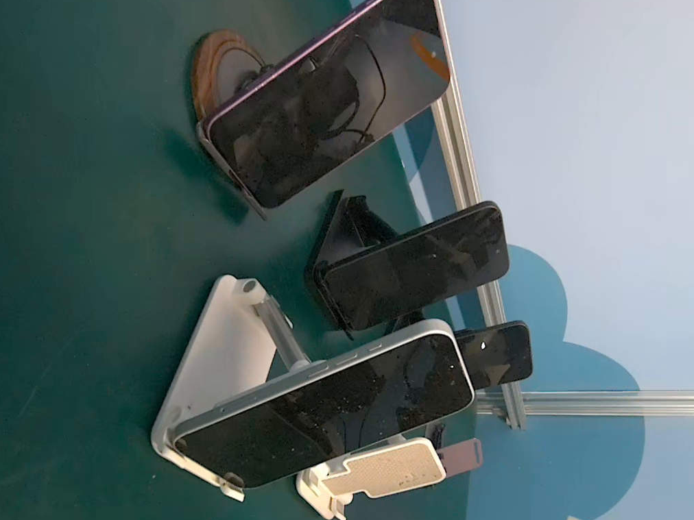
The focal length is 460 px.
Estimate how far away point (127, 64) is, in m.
0.226
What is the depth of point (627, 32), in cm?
45.1
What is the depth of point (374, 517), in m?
0.458
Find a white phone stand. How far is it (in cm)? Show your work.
Position in the image: (383, 470)
Opposite edges: (307, 502), (435, 451)
Size in the image = √((435 − 307)² + (502 − 451)²) = 138 px
Real size ≈ 10.7 cm
Depth = focal length × real size ÷ size in the image = 460 × 10.7 ÷ 138 = 35.7 cm
